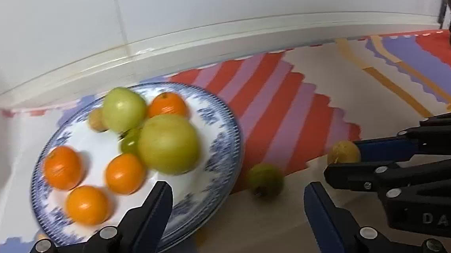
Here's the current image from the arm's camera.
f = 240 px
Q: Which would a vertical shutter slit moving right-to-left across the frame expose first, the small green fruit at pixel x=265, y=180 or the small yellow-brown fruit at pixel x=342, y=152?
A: the small yellow-brown fruit
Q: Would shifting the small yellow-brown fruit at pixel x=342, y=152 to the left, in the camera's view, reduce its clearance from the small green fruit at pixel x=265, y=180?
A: yes
